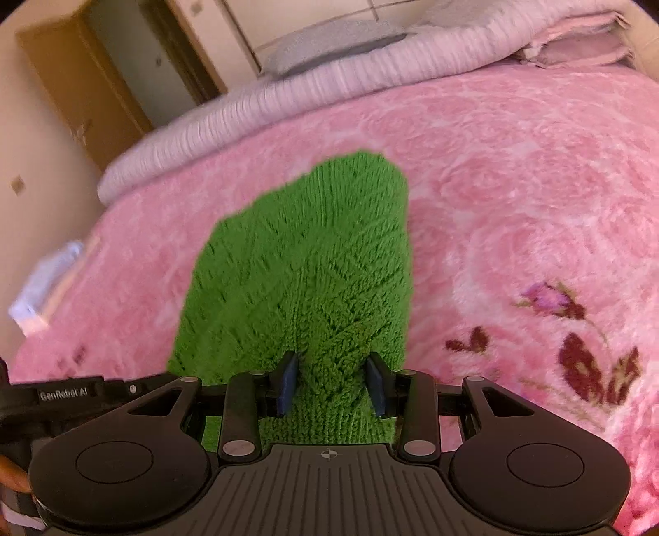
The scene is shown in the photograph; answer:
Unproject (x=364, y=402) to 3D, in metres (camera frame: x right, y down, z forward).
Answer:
(0.017, 0.048, 0.122)

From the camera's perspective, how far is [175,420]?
0.208 ft

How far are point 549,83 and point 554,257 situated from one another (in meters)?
0.52

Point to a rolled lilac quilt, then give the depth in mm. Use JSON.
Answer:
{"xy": [330, 91], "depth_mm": 638}

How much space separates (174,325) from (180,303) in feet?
0.12

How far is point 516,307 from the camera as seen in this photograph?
16.7cm

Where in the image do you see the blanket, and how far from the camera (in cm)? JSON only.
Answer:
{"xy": [515, 206], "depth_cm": 22.7}

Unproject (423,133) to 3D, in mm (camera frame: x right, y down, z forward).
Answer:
(146, -227, 398)

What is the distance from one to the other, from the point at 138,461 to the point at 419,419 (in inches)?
2.55

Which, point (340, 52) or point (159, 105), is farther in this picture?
point (159, 105)

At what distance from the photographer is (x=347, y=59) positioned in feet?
1.96

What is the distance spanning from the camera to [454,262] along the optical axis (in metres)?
0.21

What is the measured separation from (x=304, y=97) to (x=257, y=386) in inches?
29.81

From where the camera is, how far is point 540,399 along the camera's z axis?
0.411 ft

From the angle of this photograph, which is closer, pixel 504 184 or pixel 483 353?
pixel 483 353

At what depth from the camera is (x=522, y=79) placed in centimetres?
42.4

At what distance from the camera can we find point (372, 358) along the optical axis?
0.12m

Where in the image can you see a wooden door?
(82,91)

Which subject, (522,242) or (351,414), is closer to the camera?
(351,414)

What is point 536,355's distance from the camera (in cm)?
14.2
